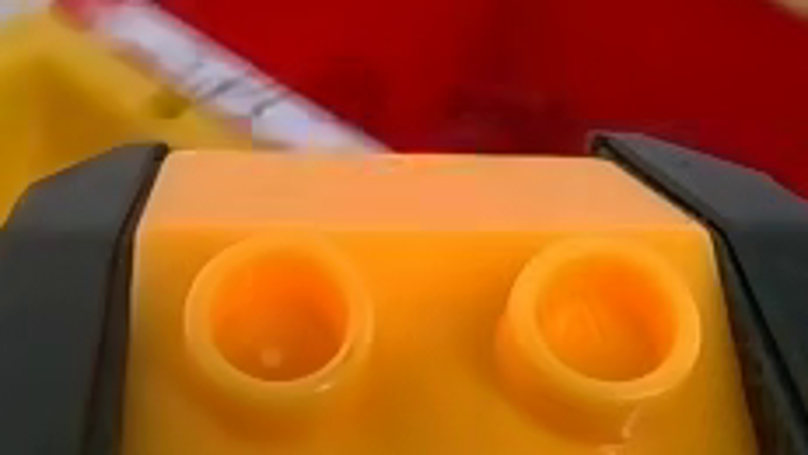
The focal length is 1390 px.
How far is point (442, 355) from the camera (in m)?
0.07
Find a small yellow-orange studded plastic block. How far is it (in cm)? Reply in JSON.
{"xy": [442, 421], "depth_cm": 7.1}
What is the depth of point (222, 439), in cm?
7.2
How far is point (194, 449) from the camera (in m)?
0.07
